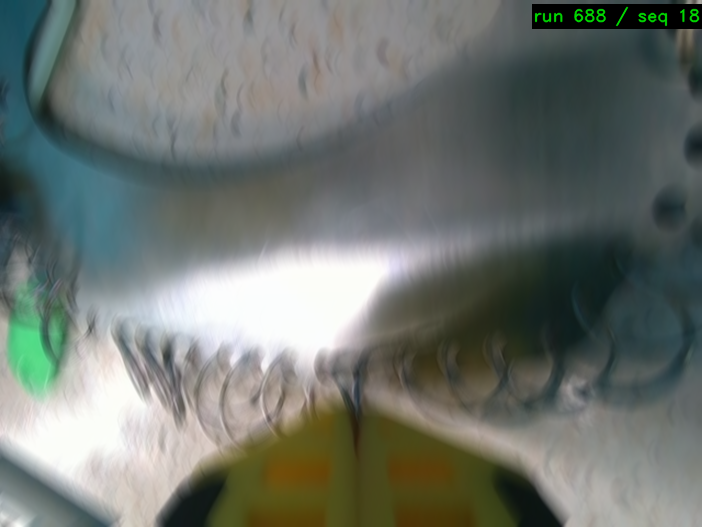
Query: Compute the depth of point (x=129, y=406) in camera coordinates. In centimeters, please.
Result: 14.6 centimeters
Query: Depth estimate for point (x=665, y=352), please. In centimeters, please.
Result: 7.8 centimeters
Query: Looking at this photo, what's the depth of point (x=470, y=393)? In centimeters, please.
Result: 9.6 centimeters
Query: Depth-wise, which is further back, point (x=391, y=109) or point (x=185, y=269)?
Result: point (x=185, y=269)
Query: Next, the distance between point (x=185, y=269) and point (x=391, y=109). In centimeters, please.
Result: 6.6 centimeters
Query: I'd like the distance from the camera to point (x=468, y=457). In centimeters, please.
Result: 6.7 centimeters
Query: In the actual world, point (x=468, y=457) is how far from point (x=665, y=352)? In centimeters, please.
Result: 4.3 centimeters
